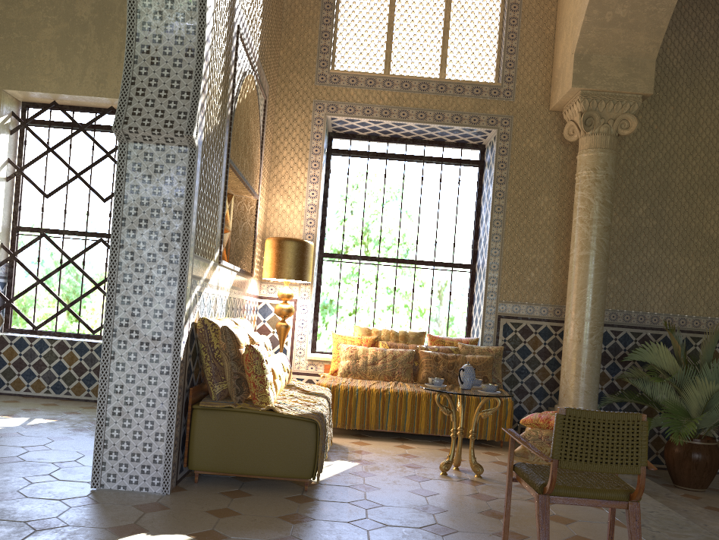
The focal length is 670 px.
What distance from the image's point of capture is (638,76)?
10165mm

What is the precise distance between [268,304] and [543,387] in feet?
15.4

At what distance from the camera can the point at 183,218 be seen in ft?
19.7

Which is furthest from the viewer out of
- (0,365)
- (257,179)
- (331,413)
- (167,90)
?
(0,365)

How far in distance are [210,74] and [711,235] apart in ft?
28.4

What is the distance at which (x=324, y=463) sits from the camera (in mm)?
7615

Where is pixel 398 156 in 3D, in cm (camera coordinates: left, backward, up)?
(-69, -1213, 202)

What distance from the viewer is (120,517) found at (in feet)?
16.8

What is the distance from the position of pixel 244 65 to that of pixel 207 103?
6.63 feet

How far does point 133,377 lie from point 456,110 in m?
7.35

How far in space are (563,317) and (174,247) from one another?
7144 mm

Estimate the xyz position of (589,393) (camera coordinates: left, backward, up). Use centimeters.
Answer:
(-346, -1001, -185)

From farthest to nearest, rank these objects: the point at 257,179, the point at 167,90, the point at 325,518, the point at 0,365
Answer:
the point at 0,365 > the point at 257,179 > the point at 167,90 > the point at 325,518

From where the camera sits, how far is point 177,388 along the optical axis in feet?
19.3

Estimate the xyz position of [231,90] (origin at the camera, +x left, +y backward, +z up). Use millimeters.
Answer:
(1413, -7562, 1970)

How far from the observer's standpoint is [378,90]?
442 inches

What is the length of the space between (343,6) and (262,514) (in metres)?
8.89

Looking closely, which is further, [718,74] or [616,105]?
[718,74]

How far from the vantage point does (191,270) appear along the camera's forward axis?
625 cm

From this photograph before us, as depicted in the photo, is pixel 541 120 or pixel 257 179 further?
pixel 541 120

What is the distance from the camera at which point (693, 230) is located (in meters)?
11.1

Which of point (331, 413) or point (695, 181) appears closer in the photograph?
point (331, 413)

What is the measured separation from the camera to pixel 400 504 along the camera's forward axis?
615 centimetres
